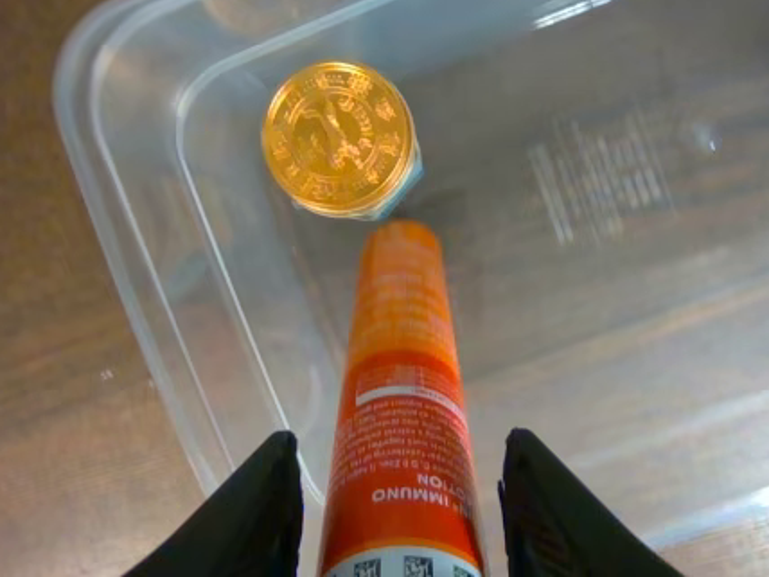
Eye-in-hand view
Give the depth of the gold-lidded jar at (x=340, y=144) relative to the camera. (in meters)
The camera is separated from the gold-lidded jar at (x=340, y=144) by 0.15 m.
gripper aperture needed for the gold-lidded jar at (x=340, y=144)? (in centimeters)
The real width of the gold-lidded jar at (x=340, y=144) is roughly 4 cm.
